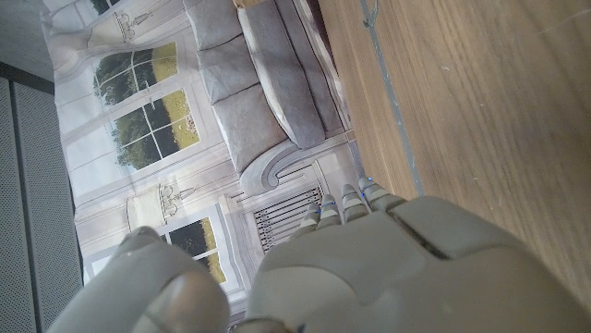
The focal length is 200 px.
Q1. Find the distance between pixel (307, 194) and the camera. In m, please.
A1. 0.53 m.

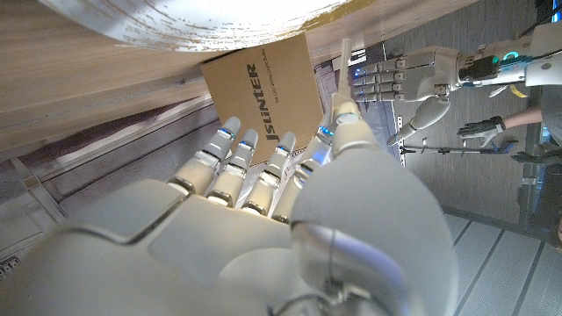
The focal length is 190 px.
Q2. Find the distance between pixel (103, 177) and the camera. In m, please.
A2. 0.53 m.

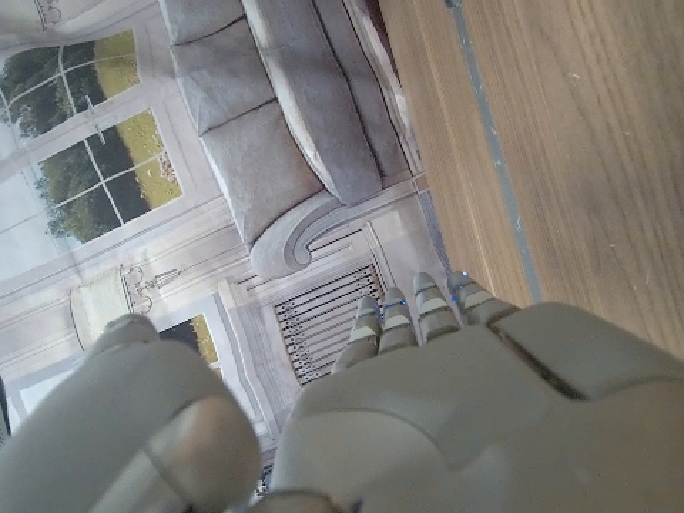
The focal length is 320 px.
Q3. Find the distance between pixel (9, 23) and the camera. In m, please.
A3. 0.64 m.

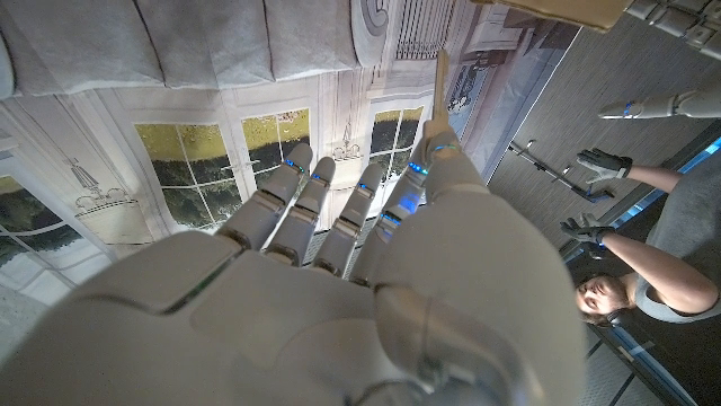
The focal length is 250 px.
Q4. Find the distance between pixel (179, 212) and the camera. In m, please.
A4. 0.58 m.

